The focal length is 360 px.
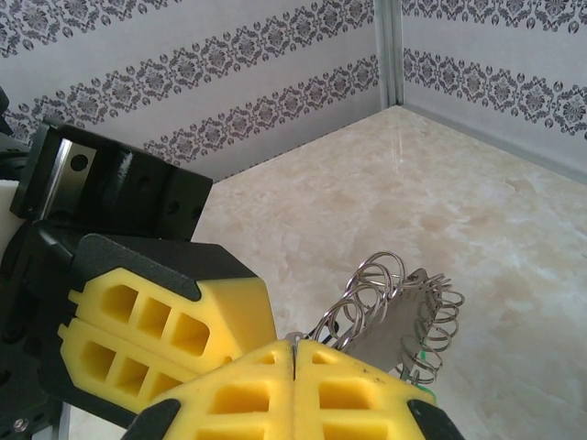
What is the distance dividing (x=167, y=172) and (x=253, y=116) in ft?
2.081

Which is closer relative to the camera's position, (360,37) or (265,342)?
(265,342)

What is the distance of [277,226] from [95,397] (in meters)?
0.466

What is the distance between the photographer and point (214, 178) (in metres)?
0.779

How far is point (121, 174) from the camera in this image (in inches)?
5.13

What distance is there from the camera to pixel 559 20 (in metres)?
0.472

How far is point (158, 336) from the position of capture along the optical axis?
0.103 metres

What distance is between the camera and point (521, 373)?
0.326 metres

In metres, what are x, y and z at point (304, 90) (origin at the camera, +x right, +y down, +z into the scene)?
(0.022, -0.283, 0.762)

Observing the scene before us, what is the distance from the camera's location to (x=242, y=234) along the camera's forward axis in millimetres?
574

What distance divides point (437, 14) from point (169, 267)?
2.395 ft

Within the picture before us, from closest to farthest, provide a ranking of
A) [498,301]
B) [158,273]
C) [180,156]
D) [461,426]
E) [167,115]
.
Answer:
[158,273]
[461,426]
[498,301]
[167,115]
[180,156]

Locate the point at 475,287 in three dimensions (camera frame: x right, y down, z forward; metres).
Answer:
(0.205, 0.072, 0.405)

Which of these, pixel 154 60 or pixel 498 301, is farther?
pixel 154 60

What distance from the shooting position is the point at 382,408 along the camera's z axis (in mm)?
62

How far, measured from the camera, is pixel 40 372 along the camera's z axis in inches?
4.37

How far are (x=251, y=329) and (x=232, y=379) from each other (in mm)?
36
